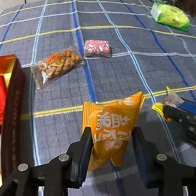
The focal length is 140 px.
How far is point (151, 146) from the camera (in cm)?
8.5
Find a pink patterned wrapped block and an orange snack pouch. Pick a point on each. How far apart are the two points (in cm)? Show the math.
Pink patterned wrapped block: pixel (97, 48), depth ≈ 25.8 cm
Orange snack pouch: pixel (111, 123), depth ≈ 10.3 cm
Offset in the image plane ≈ 11.5 cm
Depth offset = 25.8 - 10.3 = 15.5 cm
Total distance = √(offset in the image plane² + depth offset²) = √(11.5² + 15.5²) = 19.3 cm
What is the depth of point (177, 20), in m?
0.41
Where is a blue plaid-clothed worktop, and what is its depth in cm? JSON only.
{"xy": [159, 68], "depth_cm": 29.2}
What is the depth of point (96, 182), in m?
0.16
